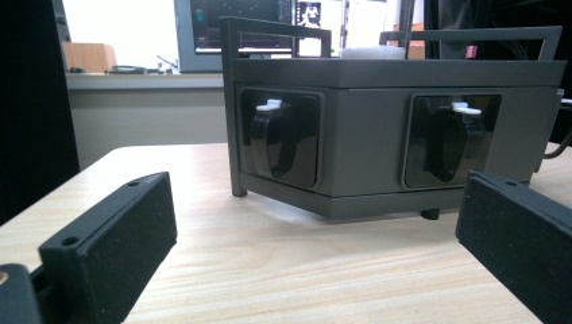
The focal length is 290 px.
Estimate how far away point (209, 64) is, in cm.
186.4
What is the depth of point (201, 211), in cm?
23.8
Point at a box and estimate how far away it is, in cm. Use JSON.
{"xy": [397, 142], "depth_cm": 19.8}
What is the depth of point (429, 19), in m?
1.703
